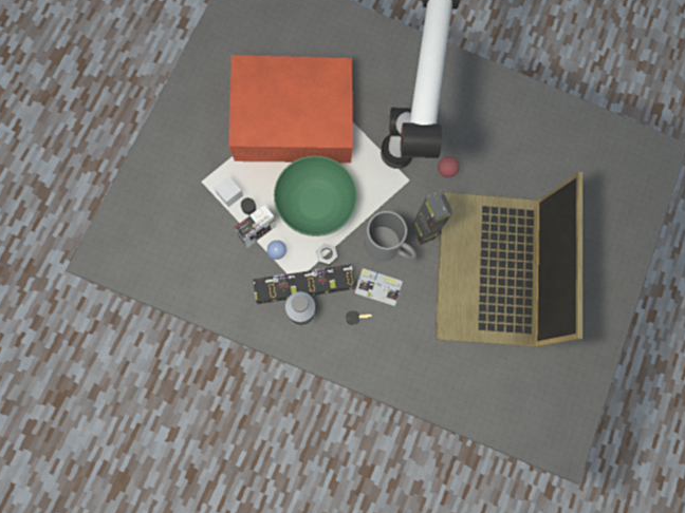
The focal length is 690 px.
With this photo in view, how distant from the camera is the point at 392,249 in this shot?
131.2 centimetres

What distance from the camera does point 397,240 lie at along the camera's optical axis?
1.422 metres

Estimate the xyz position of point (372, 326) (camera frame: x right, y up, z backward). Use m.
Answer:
(0.061, -0.142, -1.387)

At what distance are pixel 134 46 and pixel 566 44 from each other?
144.5cm

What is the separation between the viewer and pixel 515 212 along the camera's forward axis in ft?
4.699

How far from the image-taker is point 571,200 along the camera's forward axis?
1275 mm

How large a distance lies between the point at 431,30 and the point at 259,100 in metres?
0.404

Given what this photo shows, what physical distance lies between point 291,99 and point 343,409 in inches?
40.56

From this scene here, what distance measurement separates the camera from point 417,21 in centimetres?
233.9

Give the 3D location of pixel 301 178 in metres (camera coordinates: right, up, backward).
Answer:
(-0.083, 0.160, -1.430)

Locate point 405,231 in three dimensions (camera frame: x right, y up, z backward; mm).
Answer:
(121, 47, -1313)

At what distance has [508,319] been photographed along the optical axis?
1.384m

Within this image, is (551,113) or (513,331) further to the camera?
(551,113)

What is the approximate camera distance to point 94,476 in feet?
6.583

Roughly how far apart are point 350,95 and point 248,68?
0.209 m

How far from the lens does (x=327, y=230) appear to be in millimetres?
1397

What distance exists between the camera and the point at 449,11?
3.797 feet

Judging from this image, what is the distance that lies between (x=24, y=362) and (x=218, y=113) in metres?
1.077

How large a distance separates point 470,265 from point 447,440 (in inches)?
33.03
